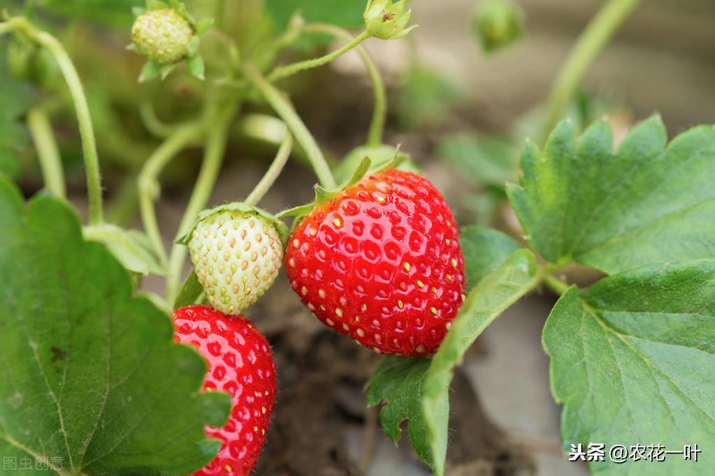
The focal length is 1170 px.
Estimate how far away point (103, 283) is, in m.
0.195
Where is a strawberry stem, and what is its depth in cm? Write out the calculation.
Pixel: (199, 193)
Endpoints: (166, 300), (232, 103)
Size in the image = √((232 - 166)² + (300 - 103)²) = 208 px
Real size ≈ 5.0 cm
Depth = focal length · real size / size in the image = 1170 · 5.0 / 208 = 28.1 cm
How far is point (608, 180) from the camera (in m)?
0.242
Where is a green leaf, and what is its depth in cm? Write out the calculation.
Pixel: (400, 399)
Endpoints: (391, 356), (429, 465)
Size in the image = √((429 - 391)² + (465 - 356)²) = 115 px
Real size ≈ 2.2 cm
Depth = focal length · real size / size in the image = 1170 · 2.2 / 115 = 22.4 cm
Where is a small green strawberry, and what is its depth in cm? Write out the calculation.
Pixel: (236, 255)
Endpoints: (227, 313), (243, 203)
Size in the image = √((243 - 227)² + (313 - 203)²) = 111 px
Real size ≈ 2.0 cm
Depth = focal length · real size / size in the image = 1170 · 2.0 / 111 = 21.1 cm
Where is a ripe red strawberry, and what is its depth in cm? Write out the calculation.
Pixel: (381, 263)
Endpoints: (337, 193), (435, 350)
Size in the image = √((435 - 337)² + (350 - 193)²) = 185 px
Real size ≈ 3.4 cm
Depth = focal length · real size / size in the image = 1170 · 3.4 / 185 = 21.5 cm
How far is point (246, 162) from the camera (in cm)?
33.7
